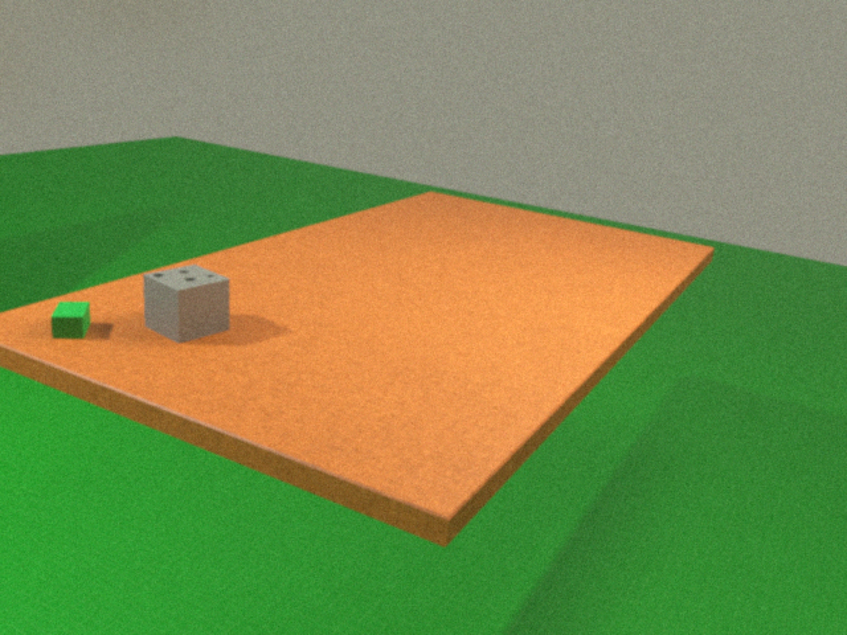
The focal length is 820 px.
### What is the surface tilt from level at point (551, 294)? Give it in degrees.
Approx. 0°

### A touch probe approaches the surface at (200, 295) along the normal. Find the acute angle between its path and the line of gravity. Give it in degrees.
Approx. 90°

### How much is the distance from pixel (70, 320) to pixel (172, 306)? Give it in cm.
Approx. 11.5 cm

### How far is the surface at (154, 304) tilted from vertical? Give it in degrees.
Approx. 0°

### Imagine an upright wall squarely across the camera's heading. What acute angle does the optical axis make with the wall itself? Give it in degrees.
Approx. 70°

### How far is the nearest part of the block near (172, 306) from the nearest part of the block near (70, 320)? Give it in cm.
Approx. 6.4 cm

